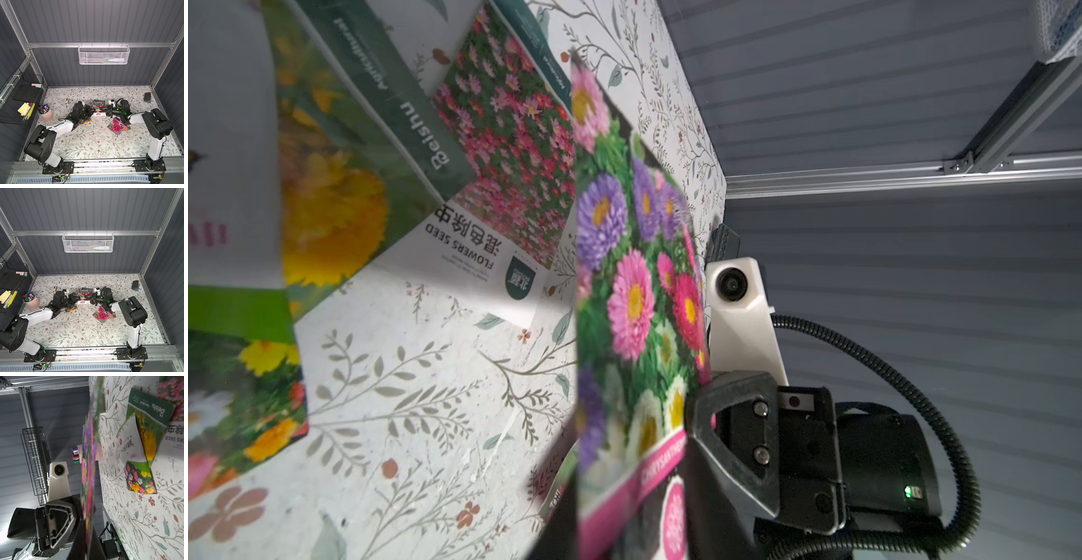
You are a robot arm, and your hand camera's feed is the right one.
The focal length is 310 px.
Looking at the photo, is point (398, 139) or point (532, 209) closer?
point (398, 139)

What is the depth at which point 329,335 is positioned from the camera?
126mm

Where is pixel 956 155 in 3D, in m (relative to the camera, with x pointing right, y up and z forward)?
(0.593, 0.214, 0.576)

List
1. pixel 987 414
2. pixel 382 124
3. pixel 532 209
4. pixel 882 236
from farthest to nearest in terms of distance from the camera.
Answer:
pixel 882 236 → pixel 987 414 → pixel 532 209 → pixel 382 124

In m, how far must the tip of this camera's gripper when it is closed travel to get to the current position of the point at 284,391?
0.129

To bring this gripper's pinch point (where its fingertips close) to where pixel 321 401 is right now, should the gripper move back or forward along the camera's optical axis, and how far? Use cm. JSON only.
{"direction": "forward", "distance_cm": 3.0}

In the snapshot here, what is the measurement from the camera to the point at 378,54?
0.440 feet

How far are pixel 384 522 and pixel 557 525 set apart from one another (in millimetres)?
141

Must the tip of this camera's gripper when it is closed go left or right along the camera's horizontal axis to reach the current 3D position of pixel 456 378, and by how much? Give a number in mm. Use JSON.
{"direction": "left", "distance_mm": 99}

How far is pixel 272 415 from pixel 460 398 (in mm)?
75

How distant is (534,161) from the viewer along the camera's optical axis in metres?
0.213

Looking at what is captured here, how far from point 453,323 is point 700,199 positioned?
1.542 feet

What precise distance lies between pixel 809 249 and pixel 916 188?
0.218m

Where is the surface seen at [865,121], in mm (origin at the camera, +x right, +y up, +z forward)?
(398, 255, 537)

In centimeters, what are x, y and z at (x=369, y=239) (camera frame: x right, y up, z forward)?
(-11.5, 1.6, 13.5)

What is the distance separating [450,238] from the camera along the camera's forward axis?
6.59 inches

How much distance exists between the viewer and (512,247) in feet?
0.664

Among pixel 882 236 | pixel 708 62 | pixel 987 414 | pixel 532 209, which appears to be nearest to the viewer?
pixel 532 209

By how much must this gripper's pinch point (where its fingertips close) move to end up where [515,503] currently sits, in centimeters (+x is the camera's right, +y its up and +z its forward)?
(-8.3, -9.6, 12.3)

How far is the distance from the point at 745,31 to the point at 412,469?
21.79 inches

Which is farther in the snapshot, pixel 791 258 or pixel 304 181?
pixel 791 258

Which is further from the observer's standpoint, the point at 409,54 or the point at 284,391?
the point at 409,54

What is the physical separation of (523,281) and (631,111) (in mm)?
213

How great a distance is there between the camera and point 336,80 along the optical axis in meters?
0.123

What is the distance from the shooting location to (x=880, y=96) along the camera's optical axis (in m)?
0.487

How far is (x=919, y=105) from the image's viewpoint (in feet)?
1.605

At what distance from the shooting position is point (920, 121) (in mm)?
517
